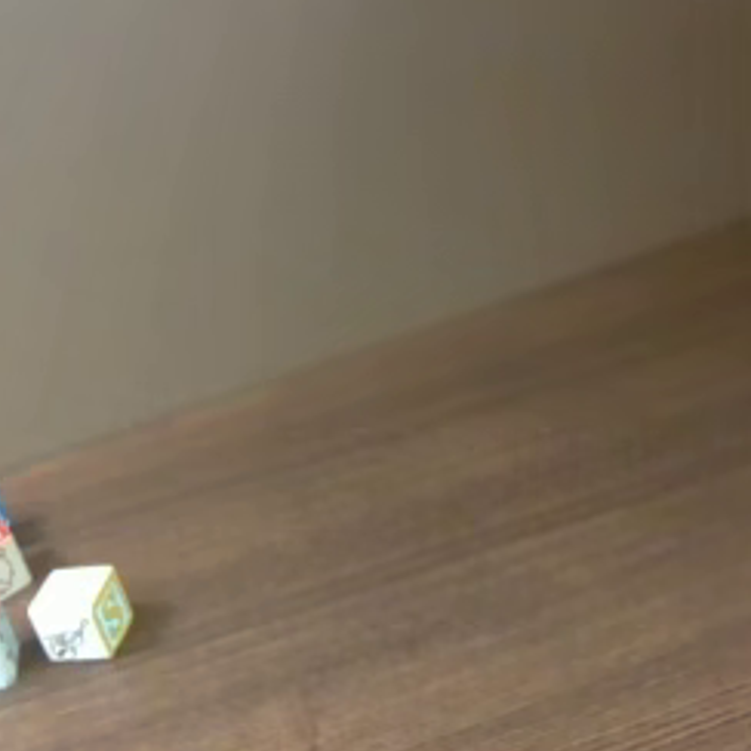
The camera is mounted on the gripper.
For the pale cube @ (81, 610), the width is 4.4 cm.
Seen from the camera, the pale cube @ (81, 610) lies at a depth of 42.3 cm.
